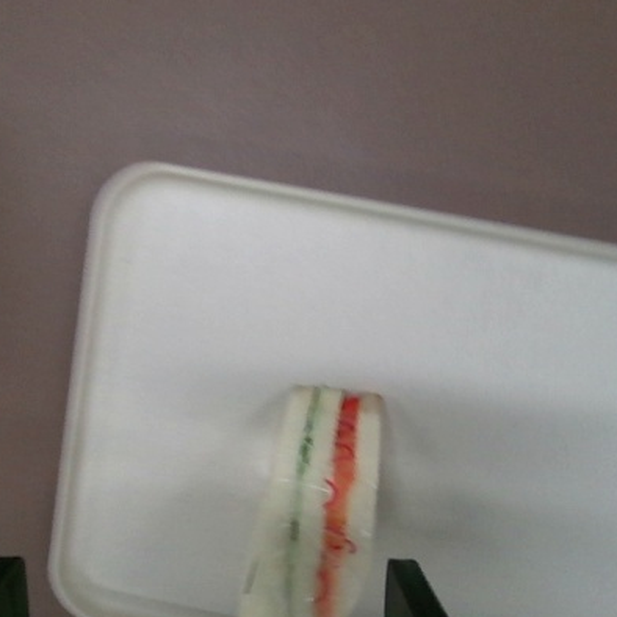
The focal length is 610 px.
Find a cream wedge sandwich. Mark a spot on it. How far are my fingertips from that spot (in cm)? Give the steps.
Where the fingertips would meet: at (211, 566), depth ≈ 16.3 cm
Cream wedge sandwich: at (315, 536), depth ≈ 29.4 cm
Ahead = object depth - fingertip depth = 29.4 - 16.3 = 13.1 cm
Right of the fingertips ≈ 4.1 cm
Down from the fingertips ≈ 2.7 cm
Distance = √(ahead² + right² + down²) = √(13.1² + 4.1² + 2.7²) = 14.0 cm
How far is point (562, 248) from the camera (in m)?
0.31
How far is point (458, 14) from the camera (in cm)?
29.3
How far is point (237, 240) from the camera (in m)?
0.32
